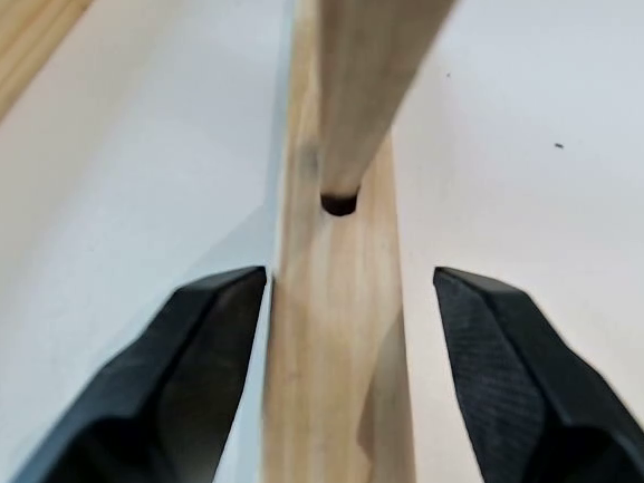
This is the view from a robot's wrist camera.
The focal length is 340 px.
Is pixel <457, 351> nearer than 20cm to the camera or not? Yes.
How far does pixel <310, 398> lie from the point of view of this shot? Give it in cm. It's 8.0cm away.
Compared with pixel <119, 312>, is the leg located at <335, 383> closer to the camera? Yes.
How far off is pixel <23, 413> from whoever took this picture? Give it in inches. The depth is 3.5in.
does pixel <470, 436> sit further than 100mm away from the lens No.
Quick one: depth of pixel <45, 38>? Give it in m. Roughly 0.132m from the viewpoint.
